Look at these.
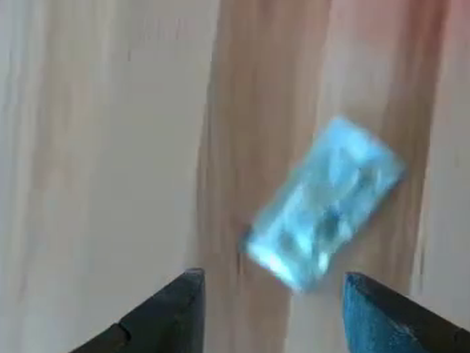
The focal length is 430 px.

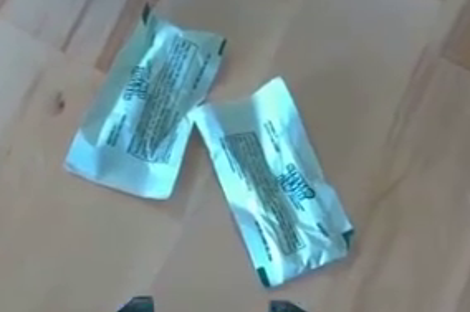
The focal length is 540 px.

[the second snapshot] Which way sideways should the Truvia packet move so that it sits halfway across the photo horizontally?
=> right
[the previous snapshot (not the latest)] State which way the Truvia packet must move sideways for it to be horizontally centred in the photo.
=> left
